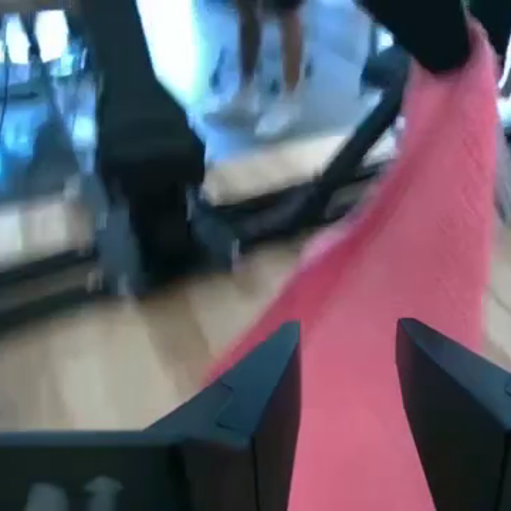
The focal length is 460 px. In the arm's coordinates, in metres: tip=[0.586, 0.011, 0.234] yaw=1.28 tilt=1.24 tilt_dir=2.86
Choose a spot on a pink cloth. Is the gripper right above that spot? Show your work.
Pink cloth: pixel (420, 227)
Where the gripper would land: below the picture
Offset right in the picture: about 0.028 m
Offset up in the picture: about 0.050 m
Picture right, in the arm's axes = (cos(yaw), sin(yaw)) = (cos(1.28), sin(1.28)) = (0.287, 0.958)
Picture up, in the arm's axes = (-sin(yaw), cos(yaw)) = (-0.958, 0.287)
Move = offset right * picture right + offset up * picture up = 0.028 * (0.287, 0.958) + 0.050 * (-0.958, 0.287) = (-0.040, 0.041) m
Target = tip + move = (0.586, 0.011) + (-0.040, 0.041) = (0.546, 0.052) m
Length of the move = sqrt((-0.040)^2 + 0.041^2) = 0.057 m
Lined up (within 0.02 m)? 0.057 >= 0.02, so no
